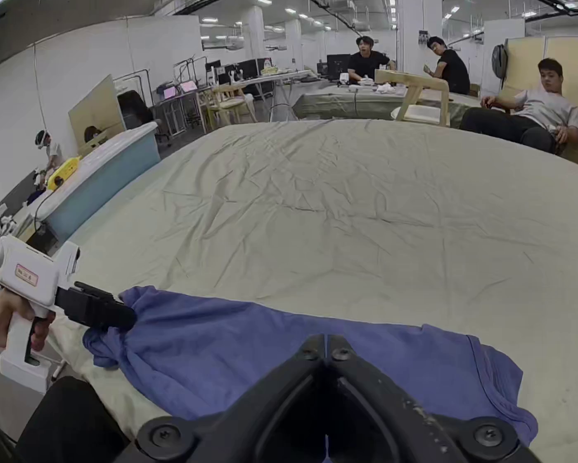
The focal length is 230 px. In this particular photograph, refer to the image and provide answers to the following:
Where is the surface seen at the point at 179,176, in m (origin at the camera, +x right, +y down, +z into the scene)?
(-0.357, -0.174, 0.699)

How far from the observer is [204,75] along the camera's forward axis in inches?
172.95

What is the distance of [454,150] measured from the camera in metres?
0.580

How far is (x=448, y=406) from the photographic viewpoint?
13.4cm

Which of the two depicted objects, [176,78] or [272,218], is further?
[176,78]

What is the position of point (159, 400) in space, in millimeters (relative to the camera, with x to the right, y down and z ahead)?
(-148, 176, 187)

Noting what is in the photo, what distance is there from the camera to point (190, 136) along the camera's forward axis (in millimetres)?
3774

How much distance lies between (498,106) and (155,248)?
6.388 feet

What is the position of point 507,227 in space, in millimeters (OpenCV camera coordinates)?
(388, -9, 294)

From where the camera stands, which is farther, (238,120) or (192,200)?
(238,120)

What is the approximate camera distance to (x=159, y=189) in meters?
0.655

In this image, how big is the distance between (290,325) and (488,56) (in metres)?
4.090

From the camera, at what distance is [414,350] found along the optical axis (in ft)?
0.619

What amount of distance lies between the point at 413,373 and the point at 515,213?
0.405m

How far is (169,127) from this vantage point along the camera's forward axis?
3794mm

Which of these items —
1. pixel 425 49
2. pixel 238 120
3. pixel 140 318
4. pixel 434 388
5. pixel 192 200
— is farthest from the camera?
pixel 425 49

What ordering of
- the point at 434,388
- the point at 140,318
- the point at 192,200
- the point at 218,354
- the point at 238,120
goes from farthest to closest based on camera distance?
the point at 238,120
the point at 192,200
the point at 140,318
the point at 218,354
the point at 434,388

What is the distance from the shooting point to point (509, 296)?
20.4cm

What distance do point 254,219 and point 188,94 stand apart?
3664mm

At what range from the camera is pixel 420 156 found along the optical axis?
1.833 feet

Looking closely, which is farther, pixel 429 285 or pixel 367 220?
pixel 367 220

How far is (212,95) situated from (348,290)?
3.571 meters

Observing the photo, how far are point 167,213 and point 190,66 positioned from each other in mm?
5316
